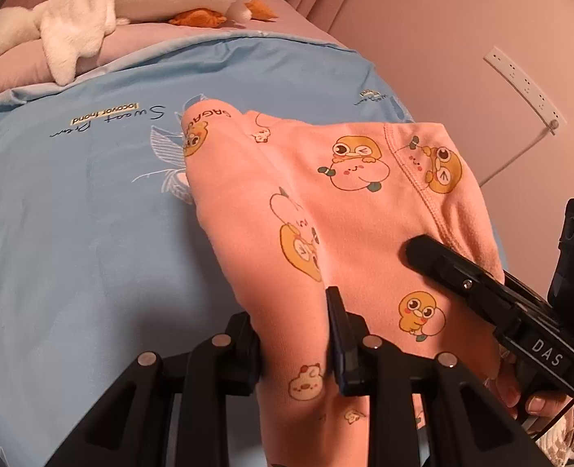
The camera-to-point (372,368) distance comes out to 65 millimetres.
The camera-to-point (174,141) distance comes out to 259 millimetres.
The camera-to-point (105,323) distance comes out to 142 millimetres.
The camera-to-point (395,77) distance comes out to 919 millimetres.
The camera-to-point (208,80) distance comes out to 342 millimetres.
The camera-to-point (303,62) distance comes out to 444 millimetres.
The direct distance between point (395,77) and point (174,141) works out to 1103 millimetres.
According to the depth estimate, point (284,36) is 414 millimetres from the camera.
